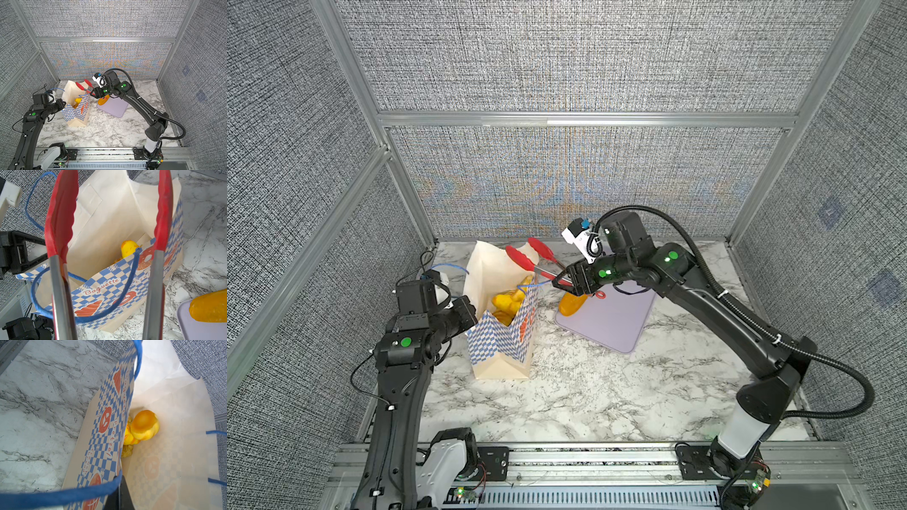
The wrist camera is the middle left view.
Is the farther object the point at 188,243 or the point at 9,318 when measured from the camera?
the point at 9,318

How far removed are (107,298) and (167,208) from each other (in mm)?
169

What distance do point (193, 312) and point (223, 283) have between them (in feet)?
0.38

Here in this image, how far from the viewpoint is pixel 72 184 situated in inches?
4.29

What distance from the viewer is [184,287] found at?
38.1cm

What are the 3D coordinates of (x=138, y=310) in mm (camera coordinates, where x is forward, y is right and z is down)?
(403, 70, 151)

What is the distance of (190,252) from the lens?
41.3 cm

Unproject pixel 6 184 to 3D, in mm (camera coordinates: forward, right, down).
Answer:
(221, -164, -100)

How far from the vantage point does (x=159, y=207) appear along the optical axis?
0.329ft

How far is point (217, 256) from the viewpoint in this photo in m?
0.38

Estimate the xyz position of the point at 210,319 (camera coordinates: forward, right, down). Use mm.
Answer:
(294, 202, 126)

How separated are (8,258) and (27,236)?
4.7cm

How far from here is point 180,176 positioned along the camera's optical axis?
54.7 centimetres

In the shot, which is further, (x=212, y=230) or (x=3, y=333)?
(x=212, y=230)

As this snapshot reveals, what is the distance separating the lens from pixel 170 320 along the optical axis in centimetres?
35.9

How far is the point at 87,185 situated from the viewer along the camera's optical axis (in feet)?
0.88

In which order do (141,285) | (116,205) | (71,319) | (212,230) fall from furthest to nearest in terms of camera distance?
(212,230) → (116,205) → (141,285) → (71,319)

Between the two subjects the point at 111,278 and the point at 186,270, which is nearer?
the point at 111,278

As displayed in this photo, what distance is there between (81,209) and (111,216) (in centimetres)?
6.5

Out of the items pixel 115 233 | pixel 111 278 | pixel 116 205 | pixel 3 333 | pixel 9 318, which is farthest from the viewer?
pixel 9 318

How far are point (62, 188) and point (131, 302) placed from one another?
0.869 feet

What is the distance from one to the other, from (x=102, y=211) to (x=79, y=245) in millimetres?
82

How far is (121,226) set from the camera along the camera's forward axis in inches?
13.03
